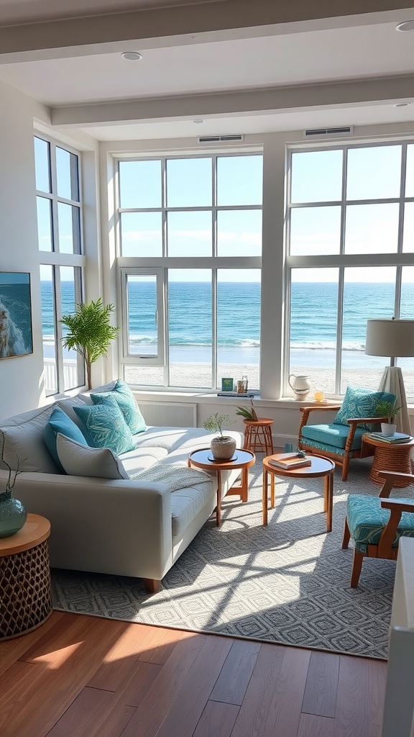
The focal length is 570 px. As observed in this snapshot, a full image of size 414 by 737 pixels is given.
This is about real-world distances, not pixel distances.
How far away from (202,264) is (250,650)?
5.05 meters

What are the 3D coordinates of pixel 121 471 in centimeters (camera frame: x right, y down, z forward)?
(-54, 64, 356)

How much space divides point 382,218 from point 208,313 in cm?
236

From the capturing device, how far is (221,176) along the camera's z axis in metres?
6.98

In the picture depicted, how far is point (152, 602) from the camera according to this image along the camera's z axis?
3.34m

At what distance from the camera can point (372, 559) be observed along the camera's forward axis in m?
3.91

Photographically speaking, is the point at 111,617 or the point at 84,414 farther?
the point at 84,414

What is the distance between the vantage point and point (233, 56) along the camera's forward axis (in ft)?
14.6

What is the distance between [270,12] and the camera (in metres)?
3.54

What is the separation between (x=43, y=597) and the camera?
3.14 m

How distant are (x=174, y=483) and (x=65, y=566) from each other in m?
0.95

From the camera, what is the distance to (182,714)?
95.7 inches

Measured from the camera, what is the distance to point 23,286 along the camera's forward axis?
5.35m

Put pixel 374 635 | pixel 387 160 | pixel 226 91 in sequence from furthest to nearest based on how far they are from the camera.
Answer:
pixel 387 160 > pixel 226 91 > pixel 374 635

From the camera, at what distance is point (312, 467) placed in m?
4.37

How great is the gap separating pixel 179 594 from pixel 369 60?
4.27 m

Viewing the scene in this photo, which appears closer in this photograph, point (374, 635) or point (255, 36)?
point (374, 635)

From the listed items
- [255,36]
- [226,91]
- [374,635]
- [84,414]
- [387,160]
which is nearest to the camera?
[374,635]

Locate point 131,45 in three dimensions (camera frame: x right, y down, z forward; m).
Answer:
(-0.51, -2.19, 3.86)

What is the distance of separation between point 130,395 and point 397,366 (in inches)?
115

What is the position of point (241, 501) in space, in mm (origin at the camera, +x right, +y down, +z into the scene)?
(302, 1172, 5016)

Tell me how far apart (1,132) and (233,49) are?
2.16 metres
